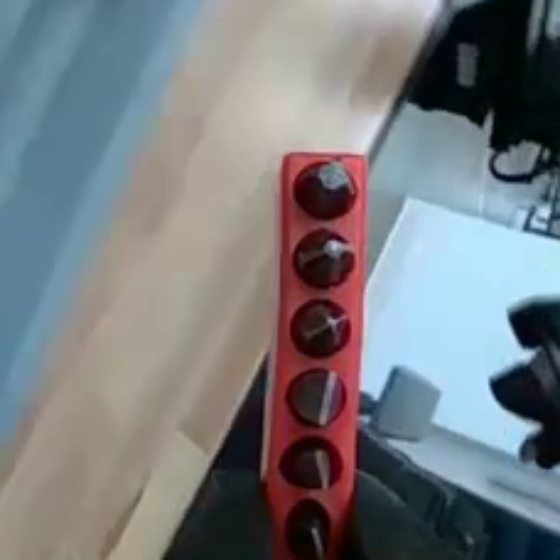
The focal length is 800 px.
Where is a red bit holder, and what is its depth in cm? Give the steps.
Location: (313, 396)
Edge pixels: (271, 363), (357, 368)
Size in the image = √((357 - 271)² + (368 - 363)²) = 86 px
Real size ≈ 1.0 cm
Depth = focal length · real size / size in the image = 800 · 1.0 / 86 = 9.3 cm
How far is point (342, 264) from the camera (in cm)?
9.5
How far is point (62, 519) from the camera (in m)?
0.24
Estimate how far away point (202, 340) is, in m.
0.29
